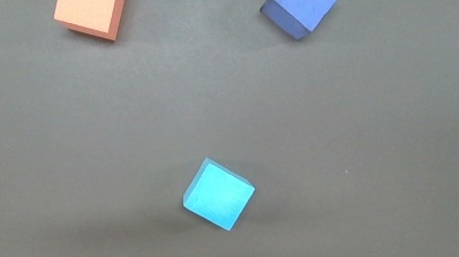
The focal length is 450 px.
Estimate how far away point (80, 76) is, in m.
0.548
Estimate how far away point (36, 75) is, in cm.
54.7
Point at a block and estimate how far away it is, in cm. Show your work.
Location: (218, 194)
Edge pixels: (193, 181), (243, 209)
Apparent size = √((243 − 193)² + (209 − 181)²) = 57 px
Physical size ≈ 6.6 cm
Distance from the camera = focal length × physical size / apparent size = 450 × 6.6 / 57 = 52.1 cm
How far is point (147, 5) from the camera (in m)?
0.535
